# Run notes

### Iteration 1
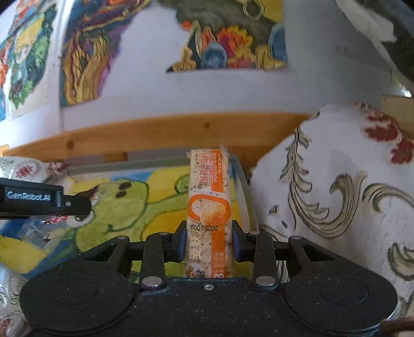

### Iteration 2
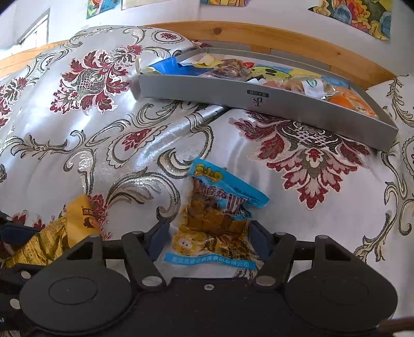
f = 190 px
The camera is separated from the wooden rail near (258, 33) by 33.2 cm.
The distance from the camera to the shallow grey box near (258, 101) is 19.7 cm.
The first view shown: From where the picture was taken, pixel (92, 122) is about 36.5 cm away.
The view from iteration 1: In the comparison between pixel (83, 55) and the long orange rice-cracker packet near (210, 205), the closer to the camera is the long orange rice-cracker packet near (210, 205).
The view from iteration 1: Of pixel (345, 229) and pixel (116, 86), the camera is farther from pixel (116, 86).
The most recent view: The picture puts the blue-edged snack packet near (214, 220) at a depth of 14.7 cm.
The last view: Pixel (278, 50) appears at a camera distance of 34.0 cm.
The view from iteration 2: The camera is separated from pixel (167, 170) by 16.3 cm.
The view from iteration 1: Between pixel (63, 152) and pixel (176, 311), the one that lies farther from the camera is pixel (63, 152).
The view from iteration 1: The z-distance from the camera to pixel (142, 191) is 28.6 cm.
